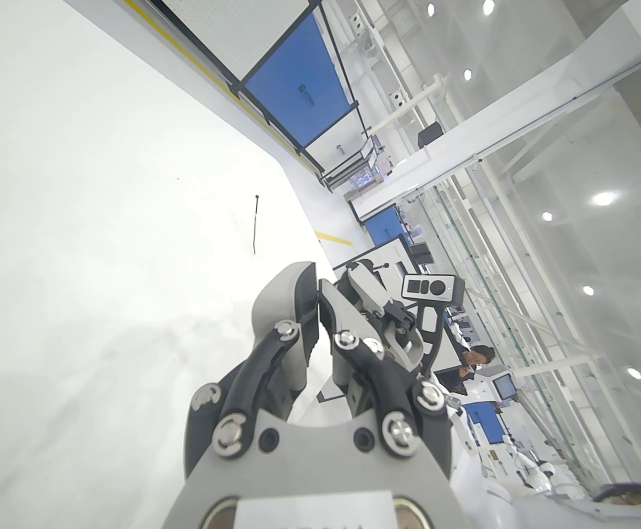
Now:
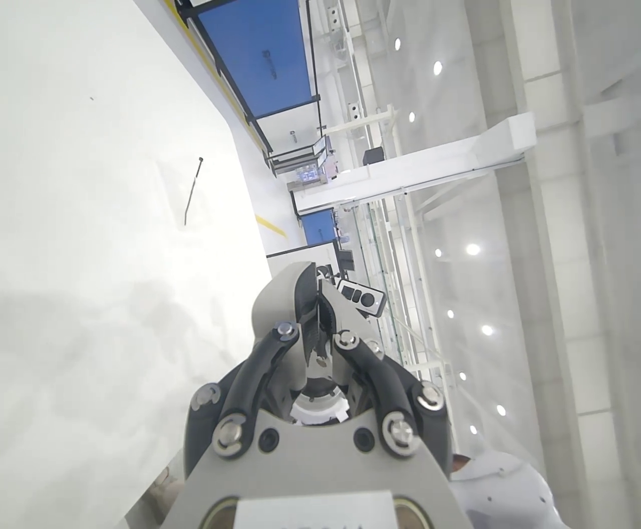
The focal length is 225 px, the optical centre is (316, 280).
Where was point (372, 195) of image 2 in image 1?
[438, 176]
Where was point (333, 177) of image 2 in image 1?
[389, 173]
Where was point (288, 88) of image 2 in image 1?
[326, 108]
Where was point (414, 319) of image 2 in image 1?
[531, 306]
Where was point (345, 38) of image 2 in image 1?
[372, 35]
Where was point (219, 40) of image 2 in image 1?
[260, 94]
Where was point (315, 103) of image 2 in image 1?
[355, 110]
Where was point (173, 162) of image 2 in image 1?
[237, 205]
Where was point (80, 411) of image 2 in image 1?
hidden
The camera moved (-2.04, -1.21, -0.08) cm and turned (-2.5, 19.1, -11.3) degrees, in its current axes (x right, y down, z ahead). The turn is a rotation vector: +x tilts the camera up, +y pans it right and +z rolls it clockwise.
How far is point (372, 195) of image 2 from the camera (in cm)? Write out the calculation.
Same point in image 1: (438, 176)
Lens distortion: small
With the camera's turn undone = (438, 176) rotated by (2.5, -19.1, 11.3) degrees = (371, 194)
Shift in x = 371 - 372 = -1 px, too small to triangulate
Estimated depth ≈ 399.8 cm
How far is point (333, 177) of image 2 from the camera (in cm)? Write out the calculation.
Same point in image 1: (389, 173)
Lens distortion: small
With the camera's turn undone = (389, 173) rotated by (2.5, -19.1, 11.3) degrees = (332, 177)
Shift in x = 332 - 333 = -1 px, too small to triangulate
Estimated depth ≈ 409.4 cm
